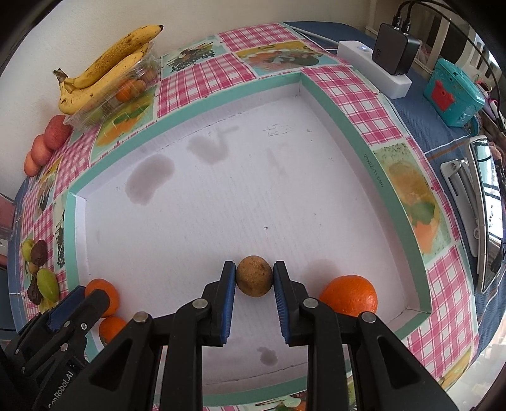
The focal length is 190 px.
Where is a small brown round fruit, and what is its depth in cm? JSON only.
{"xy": [253, 274], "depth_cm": 11.4}
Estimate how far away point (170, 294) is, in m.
0.14
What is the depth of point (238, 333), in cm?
12.3
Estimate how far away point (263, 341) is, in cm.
12.0
